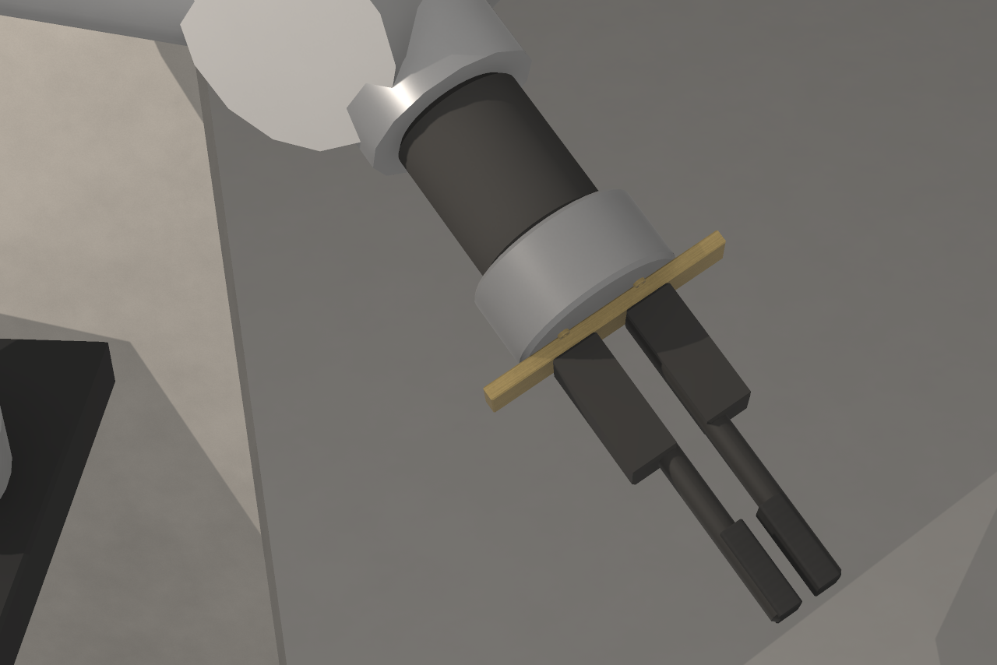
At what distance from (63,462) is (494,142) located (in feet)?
1.12

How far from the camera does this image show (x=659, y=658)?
2.05 metres

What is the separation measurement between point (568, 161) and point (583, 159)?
1.94 metres

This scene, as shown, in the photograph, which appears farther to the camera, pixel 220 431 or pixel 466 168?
pixel 220 431

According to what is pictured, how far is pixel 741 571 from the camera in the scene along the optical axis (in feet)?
2.50

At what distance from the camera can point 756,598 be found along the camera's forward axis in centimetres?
76.5

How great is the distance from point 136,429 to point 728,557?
0.72 m

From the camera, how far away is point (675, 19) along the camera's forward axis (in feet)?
9.82

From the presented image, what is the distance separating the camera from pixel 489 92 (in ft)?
2.61

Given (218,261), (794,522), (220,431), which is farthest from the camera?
(220,431)

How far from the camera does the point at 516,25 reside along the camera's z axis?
299.5 centimetres

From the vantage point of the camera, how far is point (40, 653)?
61.11 inches

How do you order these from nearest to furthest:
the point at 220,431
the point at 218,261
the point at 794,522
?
1. the point at 794,522
2. the point at 218,261
3. the point at 220,431

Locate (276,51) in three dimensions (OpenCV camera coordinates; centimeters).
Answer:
(-8.4, -10.6, 80.8)

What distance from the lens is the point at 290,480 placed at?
2266 millimetres

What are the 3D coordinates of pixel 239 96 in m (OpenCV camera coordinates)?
(-0.101, -0.092, 0.831)

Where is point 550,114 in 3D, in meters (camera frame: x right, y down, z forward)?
(0.068, -0.286, 2.811)

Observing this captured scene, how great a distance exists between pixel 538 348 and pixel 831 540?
1.44 meters

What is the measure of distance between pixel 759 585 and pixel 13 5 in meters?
0.36

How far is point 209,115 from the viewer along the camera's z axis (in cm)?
126.6

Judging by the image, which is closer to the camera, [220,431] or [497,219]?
[497,219]

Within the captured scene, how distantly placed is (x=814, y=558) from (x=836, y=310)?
1732mm

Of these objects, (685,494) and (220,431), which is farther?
(220,431)
